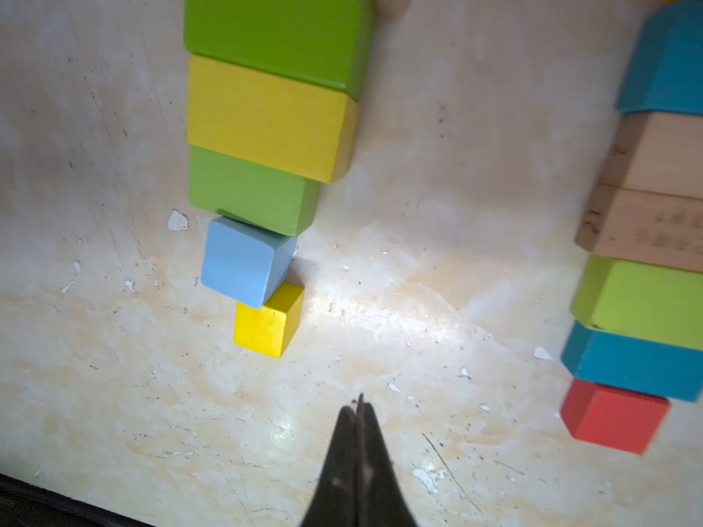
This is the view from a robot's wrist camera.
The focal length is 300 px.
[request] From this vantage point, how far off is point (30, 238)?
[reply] 18.3 centimeters
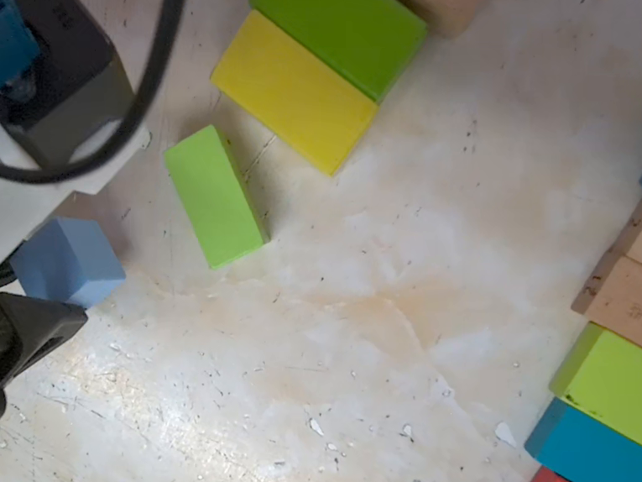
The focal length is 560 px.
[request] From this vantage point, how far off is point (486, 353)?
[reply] 24.9 centimeters
